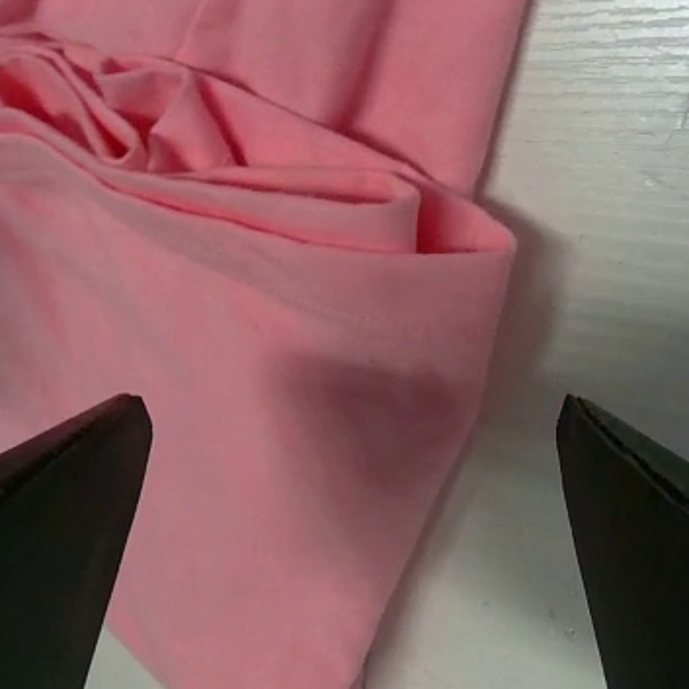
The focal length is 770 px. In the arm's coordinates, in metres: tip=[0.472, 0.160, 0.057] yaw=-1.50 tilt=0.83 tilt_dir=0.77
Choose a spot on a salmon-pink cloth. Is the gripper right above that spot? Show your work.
Salmon-pink cloth: at (217, 121)
Where the gripper would land: (420, 378)
Error right in the picture ≈ -0.055 m
Error up in the picture ≈ 0.053 m
Picture right, in the arm's axes = (cos(yaw), sin(yaw)) = (cos(-1.50), sin(-1.50)) = (0.071, -0.997)
Picture up, in the arm's axes = (-sin(yaw), cos(yaw)) = (0.997, 0.071)
Move = error right × picture right + error up × picture up = -0.055 × (0.071, -0.997) + 0.053 × (0.997, 0.071) = (0.049, 0.059) m
Target = tip + move = (0.472, 0.160) + (0.049, 0.059) = (0.521, 0.219) m
Length of the move = √(0.049² + 0.059²) = 0.077 m
Lined up (within 0.02 m)? 0.077 ≥ 0.02, so no
